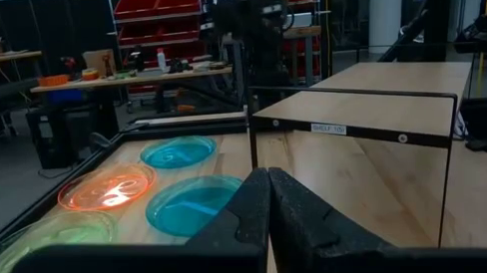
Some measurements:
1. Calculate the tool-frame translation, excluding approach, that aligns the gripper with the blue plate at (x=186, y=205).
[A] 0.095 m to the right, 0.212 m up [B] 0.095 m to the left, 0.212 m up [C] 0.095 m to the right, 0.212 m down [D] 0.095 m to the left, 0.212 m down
D
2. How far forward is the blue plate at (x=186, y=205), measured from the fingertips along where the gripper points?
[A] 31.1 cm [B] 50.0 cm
A
